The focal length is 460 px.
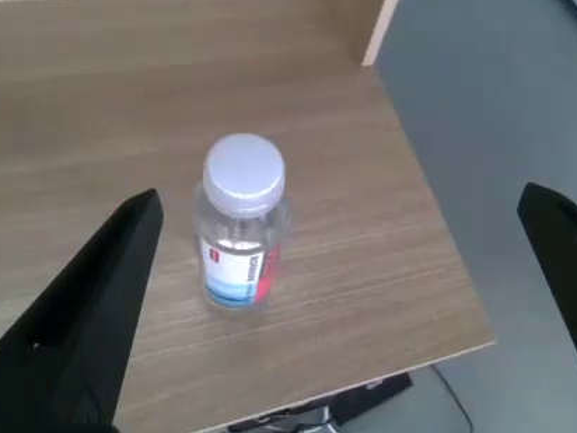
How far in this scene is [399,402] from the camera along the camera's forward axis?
3.760 feet

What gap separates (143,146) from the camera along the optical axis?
17.76 inches

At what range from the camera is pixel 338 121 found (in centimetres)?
49.8

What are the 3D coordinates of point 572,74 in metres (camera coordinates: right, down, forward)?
(1.084, -0.540, 1.709)

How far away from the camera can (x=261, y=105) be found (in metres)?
0.496

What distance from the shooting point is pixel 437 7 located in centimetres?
177.8

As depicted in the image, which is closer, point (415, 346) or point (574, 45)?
point (415, 346)

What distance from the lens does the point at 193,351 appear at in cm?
37.3

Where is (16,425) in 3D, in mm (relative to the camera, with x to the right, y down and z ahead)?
(-36, 28, 61)

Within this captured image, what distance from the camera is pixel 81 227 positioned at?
405 mm

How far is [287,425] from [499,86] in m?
1.373

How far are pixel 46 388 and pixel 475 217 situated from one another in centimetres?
149.1

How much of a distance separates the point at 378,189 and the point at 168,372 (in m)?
0.261

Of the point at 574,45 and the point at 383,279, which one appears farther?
the point at 574,45

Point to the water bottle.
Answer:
(238, 227)

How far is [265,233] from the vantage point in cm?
24.7

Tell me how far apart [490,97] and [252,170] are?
5.388 feet

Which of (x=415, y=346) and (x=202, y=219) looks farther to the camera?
(x=415, y=346)
